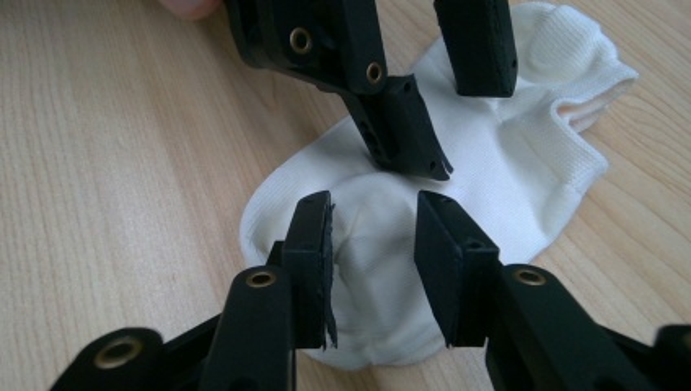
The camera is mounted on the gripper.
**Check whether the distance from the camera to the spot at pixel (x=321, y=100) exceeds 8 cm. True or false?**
True

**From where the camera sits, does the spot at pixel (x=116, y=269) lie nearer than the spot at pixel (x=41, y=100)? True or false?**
True

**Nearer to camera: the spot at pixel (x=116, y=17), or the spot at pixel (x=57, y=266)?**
Depth-wise, of the spot at pixel (x=116, y=17) and the spot at pixel (x=57, y=266), the nearer is the spot at pixel (x=57, y=266).

